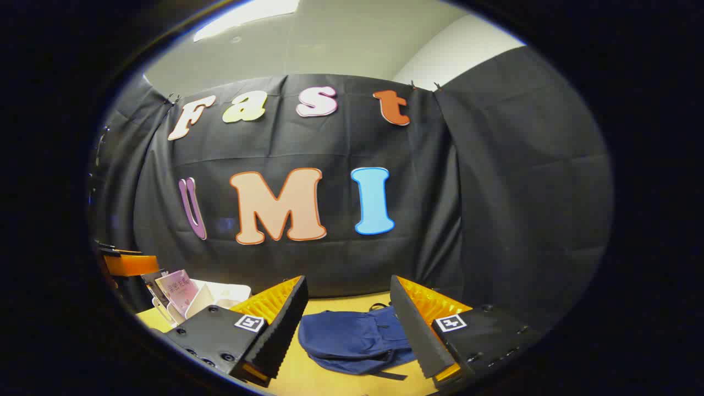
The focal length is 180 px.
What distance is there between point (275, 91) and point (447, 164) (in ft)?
3.208

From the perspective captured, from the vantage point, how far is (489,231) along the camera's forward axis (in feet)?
2.189

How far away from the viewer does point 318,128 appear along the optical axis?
0.671 m

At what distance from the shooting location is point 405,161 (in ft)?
2.532

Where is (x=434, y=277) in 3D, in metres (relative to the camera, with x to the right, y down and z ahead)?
(0.416, 0.437, 0.762)

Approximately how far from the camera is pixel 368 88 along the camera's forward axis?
30.52 inches

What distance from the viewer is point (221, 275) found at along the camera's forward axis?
1.734 feet

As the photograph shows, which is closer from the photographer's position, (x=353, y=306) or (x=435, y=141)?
(x=353, y=306)

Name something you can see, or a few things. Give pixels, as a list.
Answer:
- schoolbag [352, 338]

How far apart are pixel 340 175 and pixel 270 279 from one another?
55.4cm

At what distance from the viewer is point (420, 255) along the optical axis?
0.748 meters

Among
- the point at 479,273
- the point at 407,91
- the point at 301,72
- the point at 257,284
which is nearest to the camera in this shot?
the point at 257,284

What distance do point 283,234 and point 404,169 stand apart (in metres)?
0.596

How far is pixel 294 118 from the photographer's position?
25.55 inches

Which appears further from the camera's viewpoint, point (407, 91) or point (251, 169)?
point (407, 91)

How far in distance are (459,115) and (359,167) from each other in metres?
0.725

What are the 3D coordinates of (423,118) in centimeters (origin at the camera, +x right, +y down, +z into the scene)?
(39.8, -53.9, 84.2)

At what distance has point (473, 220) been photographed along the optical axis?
0.745 meters
